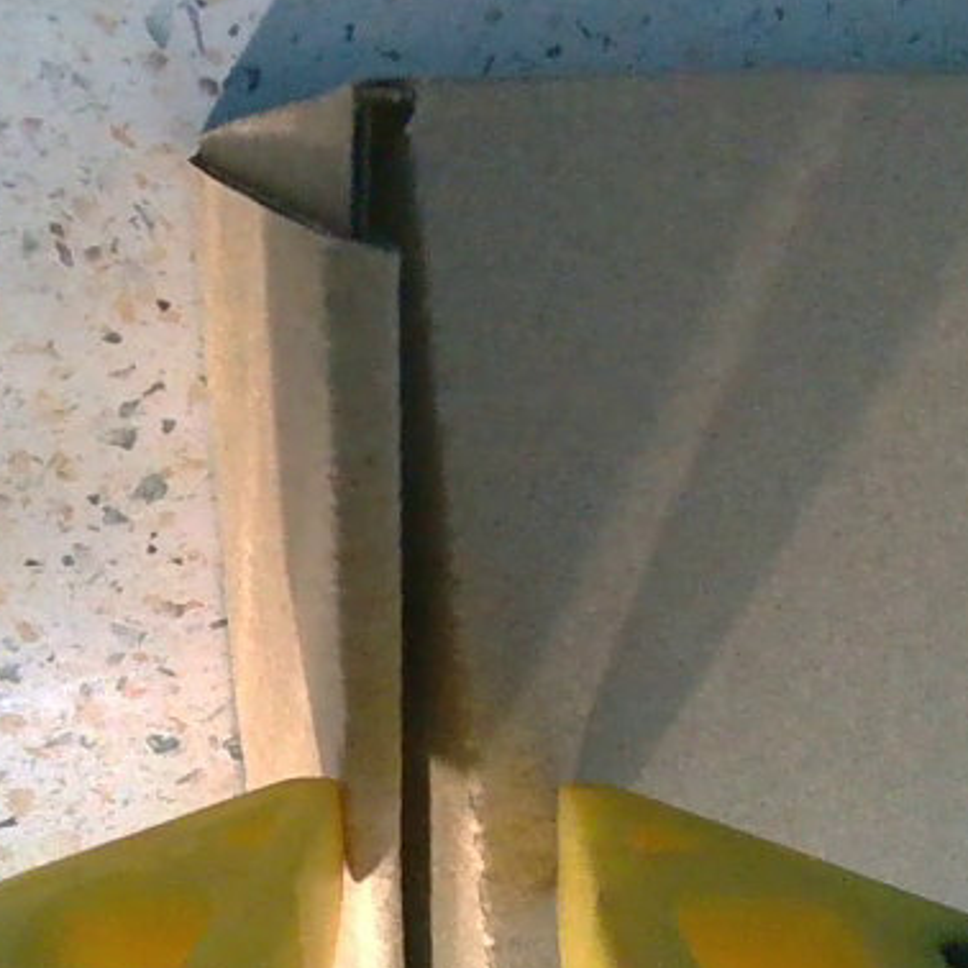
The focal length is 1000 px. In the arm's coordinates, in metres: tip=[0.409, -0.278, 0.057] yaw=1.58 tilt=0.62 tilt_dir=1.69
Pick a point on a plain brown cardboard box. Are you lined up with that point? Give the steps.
Plain brown cardboard box: pixel (818, 405)
Going straight down, the gripper lands at: (446, 836)
Offset right in the image ≈ 0.044 m
Offset up in the image ≈ 0.035 m
Image right, in the arm's axes = (cos(yaw), sin(yaw)) = (cos(1.58), sin(1.58)) = (-0.009, 1.000)
Image up, in the arm's axes = (-sin(yaw), cos(yaw)) = (-1.000, -0.009)
Move = offset right × image right + offset up × image up = 0.044 × (-0.009, 1.000) + 0.035 × (-1.000, -0.009) = (-0.035, 0.044) m
Target = tip + move = (0.409, -0.278) + (-0.035, 0.044) = (0.374, -0.234) m
Distance to move = √((-0.035)² + 0.044²) = 0.056 m
Lined up (within 0.02 m)? 0.056 ≥ 0.02, so no
